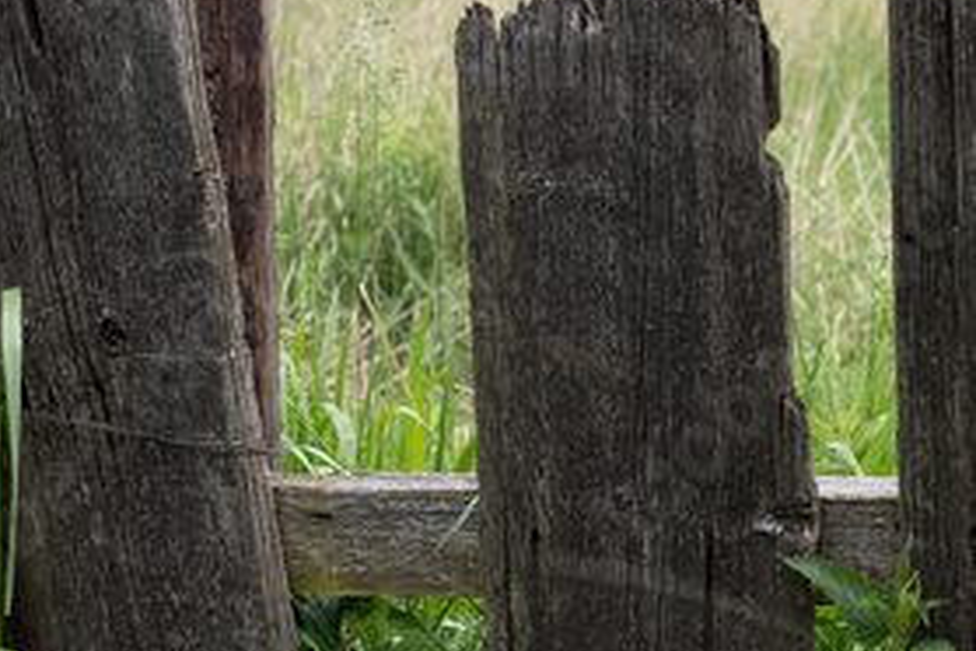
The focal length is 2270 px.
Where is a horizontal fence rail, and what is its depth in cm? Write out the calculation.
Position in the image: (446, 530)
Edge pixels: (285, 537), (900, 530)
Span in pixels = √((900 − 285)² + (537 − 530)²) = 615 px
Actual span ≈ 29.0 cm
Depth = focal length × actual span ÷ span in pixels = 2270 × 29.0 ÷ 615 = 107.0 cm
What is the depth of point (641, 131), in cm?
100.0
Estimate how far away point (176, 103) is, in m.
1.031
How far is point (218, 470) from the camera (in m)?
1.050
